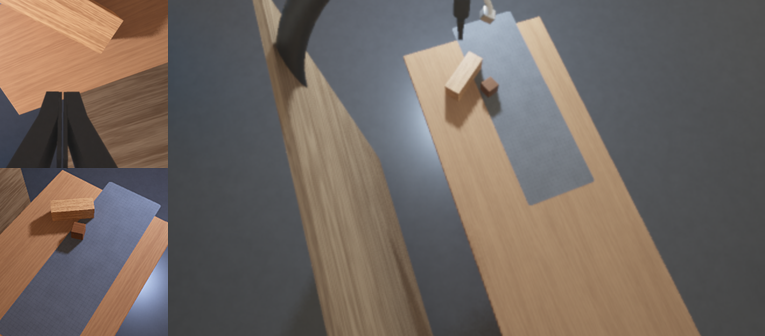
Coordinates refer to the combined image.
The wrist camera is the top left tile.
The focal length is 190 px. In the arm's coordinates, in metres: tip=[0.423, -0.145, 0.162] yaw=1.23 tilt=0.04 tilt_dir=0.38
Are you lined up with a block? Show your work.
Block: at (57, 6)
Spot straight below the gripper: (60, 20)
Error right in the image ~ -0.004 m
Error up in the image ~ 0.018 m
Image right, in the arm's axes = (cos(yaw), sin(yaw)) = (cos(1.23), sin(1.23)) = (0.334, 0.942)
Image up, in the arm's axes = (-sin(yaw), cos(yaw)) = (-0.942, 0.334)
Move = error right * image right + error up * image up = -0.004 * (0.334, 0.942) + 0.018 * (-0.942, 0.334) = (-0.018, 0.002) m
Target = tip + move = (0.423, -0.145) + (-0.018, 0.002) = (0.405, -0.143) m
Length of the move = sqrt((-0.018)**2 + 0.002**2) = 0.018 m
Lined up (within 0.02 m)? 0.018 < 0.02, so yes
